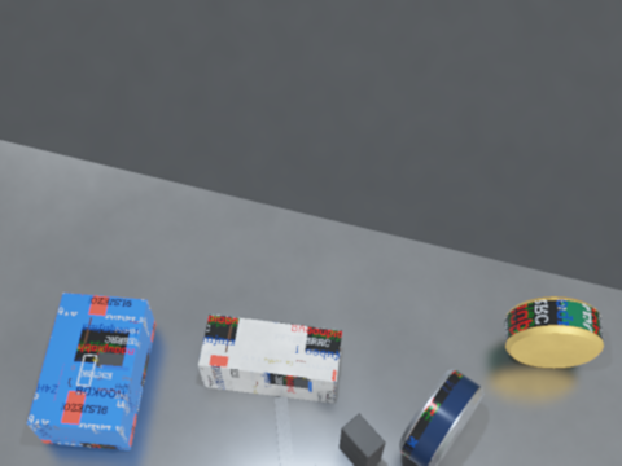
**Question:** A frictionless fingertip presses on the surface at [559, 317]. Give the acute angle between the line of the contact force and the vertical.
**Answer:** 8 degrees.

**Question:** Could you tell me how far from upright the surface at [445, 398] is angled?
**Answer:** 88 degrees.

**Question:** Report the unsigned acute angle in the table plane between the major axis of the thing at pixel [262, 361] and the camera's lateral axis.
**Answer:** 8 degrees.

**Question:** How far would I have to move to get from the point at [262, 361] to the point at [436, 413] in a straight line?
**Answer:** 15.6 cm.

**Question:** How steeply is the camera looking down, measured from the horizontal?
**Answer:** 59 degrees.

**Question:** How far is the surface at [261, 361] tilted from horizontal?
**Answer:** 0 degrees.

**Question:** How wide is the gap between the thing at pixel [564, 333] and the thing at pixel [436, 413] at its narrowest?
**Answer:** 5.2 cm.

